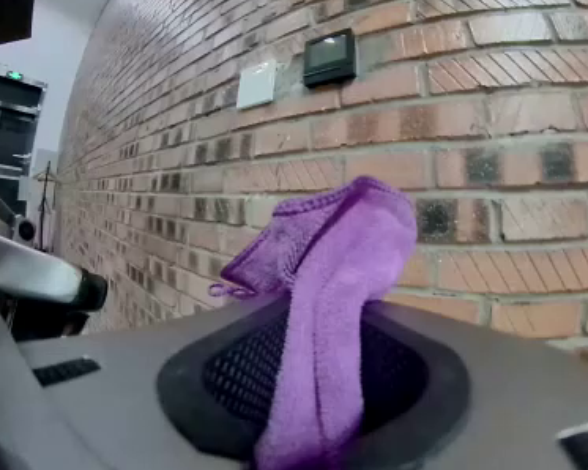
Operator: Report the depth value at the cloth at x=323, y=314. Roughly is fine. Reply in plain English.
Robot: Looks like 0.09 m.
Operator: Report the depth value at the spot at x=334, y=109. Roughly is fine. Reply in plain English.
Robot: Looks like 0.31 m.
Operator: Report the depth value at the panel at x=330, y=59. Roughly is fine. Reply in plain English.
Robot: Looks like 0.30 m.
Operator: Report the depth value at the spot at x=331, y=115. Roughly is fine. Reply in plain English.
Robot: Looks like 0.32 m.
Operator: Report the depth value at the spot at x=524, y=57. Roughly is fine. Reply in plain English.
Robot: Looks like 0.16 m.
